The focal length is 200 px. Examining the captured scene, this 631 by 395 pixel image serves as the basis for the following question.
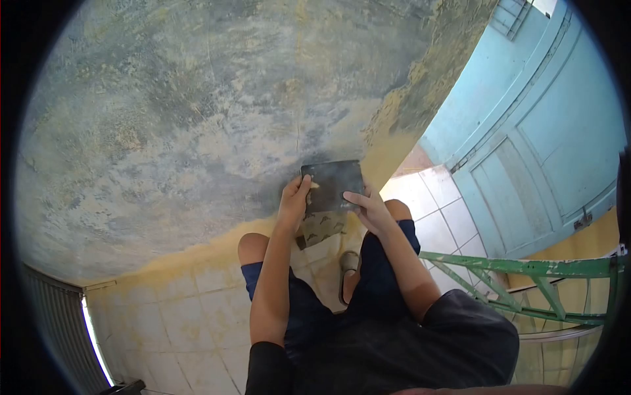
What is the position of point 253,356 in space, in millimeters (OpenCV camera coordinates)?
(-137, 308, 285)

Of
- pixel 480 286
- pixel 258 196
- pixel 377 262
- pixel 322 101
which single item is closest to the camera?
pixel 322 101

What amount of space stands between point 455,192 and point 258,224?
4.424 ft

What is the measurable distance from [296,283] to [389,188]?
36.24 inches

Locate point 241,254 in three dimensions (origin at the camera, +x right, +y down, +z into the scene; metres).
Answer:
(-0.201, 0.138, 0.452)

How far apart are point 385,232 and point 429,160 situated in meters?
1.555

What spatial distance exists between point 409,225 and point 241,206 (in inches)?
18.99

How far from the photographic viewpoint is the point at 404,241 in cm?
41.8

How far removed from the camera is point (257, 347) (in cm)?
30.7

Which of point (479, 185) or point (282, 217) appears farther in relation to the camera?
point (479, 185)

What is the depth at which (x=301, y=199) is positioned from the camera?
430 millimetres

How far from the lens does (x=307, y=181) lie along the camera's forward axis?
1.521 ft

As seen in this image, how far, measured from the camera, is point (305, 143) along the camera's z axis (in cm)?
43.5

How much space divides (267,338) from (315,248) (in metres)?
0.678

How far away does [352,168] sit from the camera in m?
0.464

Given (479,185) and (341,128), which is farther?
(479,185)

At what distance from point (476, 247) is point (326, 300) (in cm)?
109.2

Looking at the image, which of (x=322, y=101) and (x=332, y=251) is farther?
(x=332, y=251)

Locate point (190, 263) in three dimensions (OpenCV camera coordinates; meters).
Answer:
(-0.697, 0.340, 0.854)

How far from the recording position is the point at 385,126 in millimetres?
482

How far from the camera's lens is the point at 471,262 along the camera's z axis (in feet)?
1.716

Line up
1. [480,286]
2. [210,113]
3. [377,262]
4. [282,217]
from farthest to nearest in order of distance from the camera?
1. [480,286]
2. [377,262]
3. [282,217]
4. [210,113]

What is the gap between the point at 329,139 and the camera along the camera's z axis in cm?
45.2
